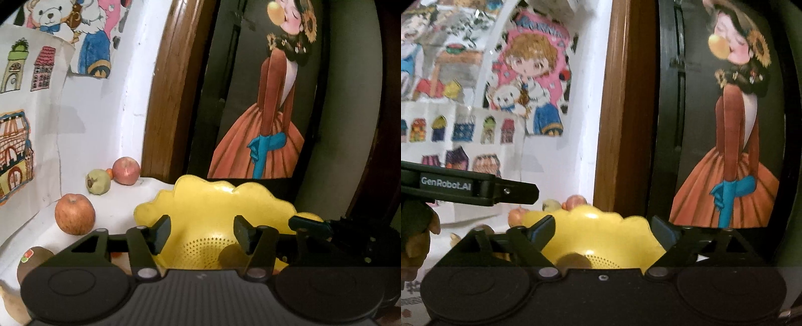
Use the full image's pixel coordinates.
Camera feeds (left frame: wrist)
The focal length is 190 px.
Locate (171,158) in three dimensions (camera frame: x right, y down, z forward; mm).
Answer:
(-77, -38, 464)

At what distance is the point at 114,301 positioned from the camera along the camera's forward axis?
0.131ft

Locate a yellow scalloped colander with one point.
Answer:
[208,200]

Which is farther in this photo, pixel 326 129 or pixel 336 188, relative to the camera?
pixel 326 129

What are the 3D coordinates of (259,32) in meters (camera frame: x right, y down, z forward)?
(0.242, -0.591, 0.581)

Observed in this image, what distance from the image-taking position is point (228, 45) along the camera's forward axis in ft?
1.85

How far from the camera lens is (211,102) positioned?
2.089ft

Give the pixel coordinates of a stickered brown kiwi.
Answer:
(31, 262)

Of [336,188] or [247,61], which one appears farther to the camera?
[336,188]

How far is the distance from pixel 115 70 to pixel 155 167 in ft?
0.86

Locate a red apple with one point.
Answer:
(75, 214)

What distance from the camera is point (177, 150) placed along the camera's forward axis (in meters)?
0.52

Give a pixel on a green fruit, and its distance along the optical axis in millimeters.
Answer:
(98,181), 328 millimeters

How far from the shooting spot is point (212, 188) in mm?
274

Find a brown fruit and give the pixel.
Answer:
(229,256)

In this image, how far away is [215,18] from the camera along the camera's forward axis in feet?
1.62

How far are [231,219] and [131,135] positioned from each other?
33.0 cm

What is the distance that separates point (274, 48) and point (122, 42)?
2.139 ft

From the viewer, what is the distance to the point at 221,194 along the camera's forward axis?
27.8 centimetres

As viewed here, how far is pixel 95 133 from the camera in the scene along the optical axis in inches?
12.94

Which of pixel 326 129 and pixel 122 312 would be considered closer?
pixel 122 312

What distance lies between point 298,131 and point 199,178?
871mm
